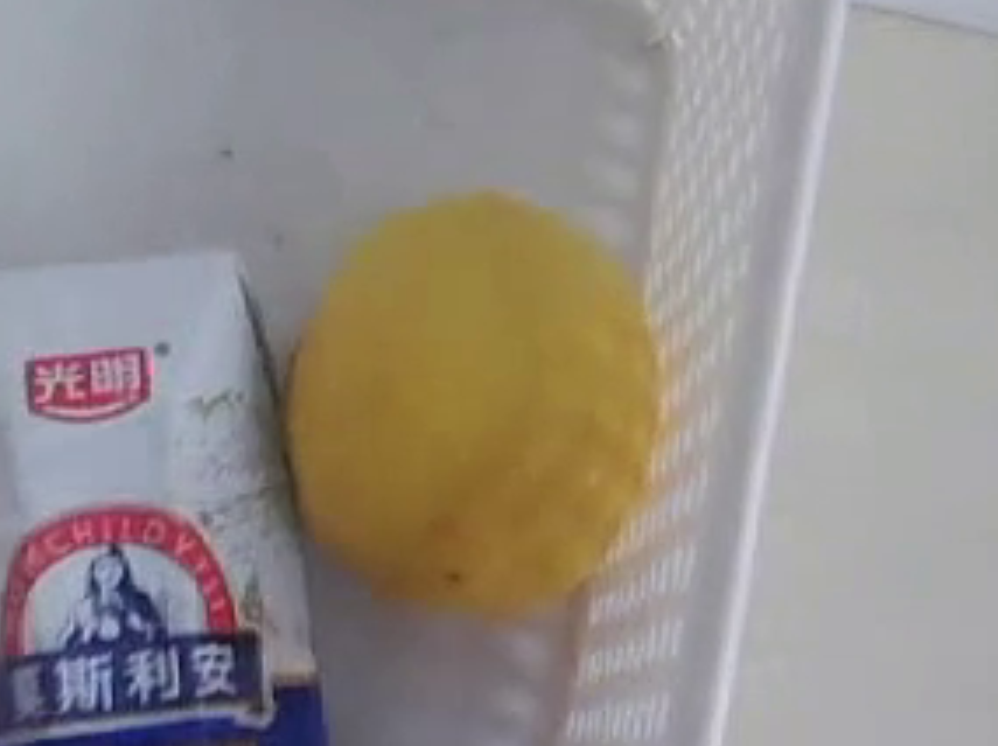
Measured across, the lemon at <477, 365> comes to 51 mm.
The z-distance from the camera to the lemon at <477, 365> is 237 mm.
